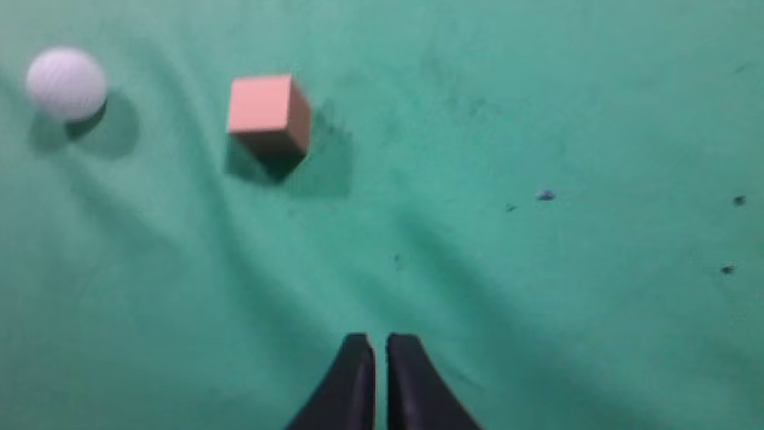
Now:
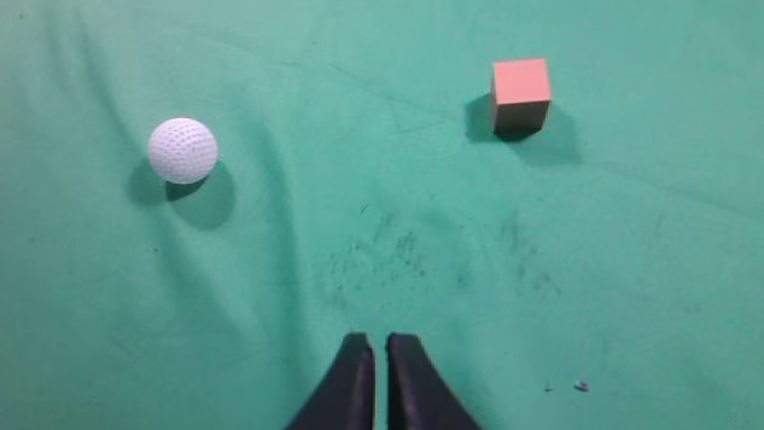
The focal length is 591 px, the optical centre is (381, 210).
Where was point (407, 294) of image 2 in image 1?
[338, 159]
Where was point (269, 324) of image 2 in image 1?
[201, 231]
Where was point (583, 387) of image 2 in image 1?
[548, 195]
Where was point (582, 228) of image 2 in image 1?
[510, 38]
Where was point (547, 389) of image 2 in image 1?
[510, 208]
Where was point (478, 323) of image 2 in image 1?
[419, 166]
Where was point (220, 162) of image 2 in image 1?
[115, 89]
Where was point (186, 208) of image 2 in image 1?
[91, 143]
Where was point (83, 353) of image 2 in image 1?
[18, 314]
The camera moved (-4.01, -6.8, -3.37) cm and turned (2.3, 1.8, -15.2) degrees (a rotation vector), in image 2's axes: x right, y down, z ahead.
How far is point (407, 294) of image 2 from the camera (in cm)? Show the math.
Match in image 1: (338, 159)
Lens distortion: small
Corrected for the turn = (338, 159) rotated by (-2.3, -1.8, 15.2) degrees = (331, 171)
Shift in y = 171 − 294 = -123 px
Pixels from centre = 171 − 210 = -39 px
Depth = (focal length × move down − pixels from centre × move ahead) ÷ shift = (591 × (-6.8) − (-39) × (-3.37)) ÷ (-123) = (-4018.8 − 131.43) ÷ (-123) = -4150.23 ÷ (-123) = 33.7 cm
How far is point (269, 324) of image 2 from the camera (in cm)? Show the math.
Match in image 1: (201, 231)
Lens distortion: small
Corrected for the turn = (201, 231) rotated by (-2.3, -1.8, 15.2) degrees = (178, 204)
Shift in y = 204 − 324 = -120 px
Pixels from centre = 204 − 210 = -6 px
Depth = (focal length × move down − pixels from centre × move ahead) ÷ shift = (591 × (-6.8) − (-6) × (-3.37)) ÷ (-120) = (-4018.8 − 20.22) ÷ (-120) = -4039.02 ÷ (-120) = 33.7 cm
